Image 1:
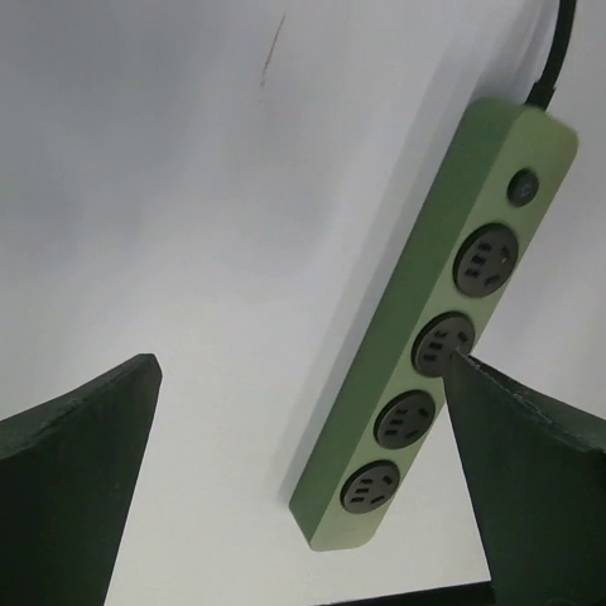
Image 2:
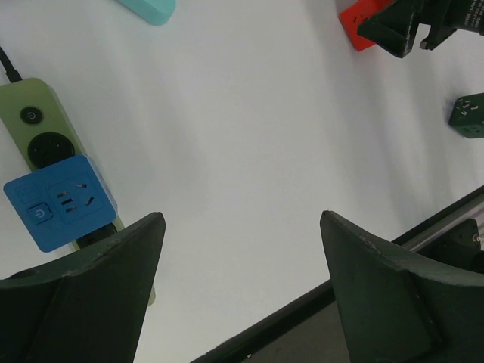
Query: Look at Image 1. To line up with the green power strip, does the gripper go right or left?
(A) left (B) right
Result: B
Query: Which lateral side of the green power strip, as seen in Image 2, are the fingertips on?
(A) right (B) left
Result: A
